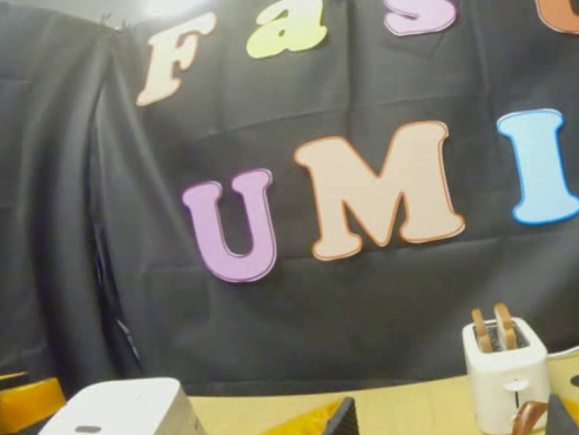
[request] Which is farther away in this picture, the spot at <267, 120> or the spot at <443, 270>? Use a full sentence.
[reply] Of the pair the spot at <267, 120> and the spot at <443, 270>, the one farther out is the spot at <267, 120>.
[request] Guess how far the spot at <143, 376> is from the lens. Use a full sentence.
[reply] The z-distance from the camera to the spot at <143, 376> is 97.1 centimeters.
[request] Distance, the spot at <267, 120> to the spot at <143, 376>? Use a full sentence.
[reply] Measured point to point, the spot at <267, 120> and the spot at <143, 376> are 86.7 centimeters apart.
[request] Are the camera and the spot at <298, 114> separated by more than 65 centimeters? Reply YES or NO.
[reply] YES
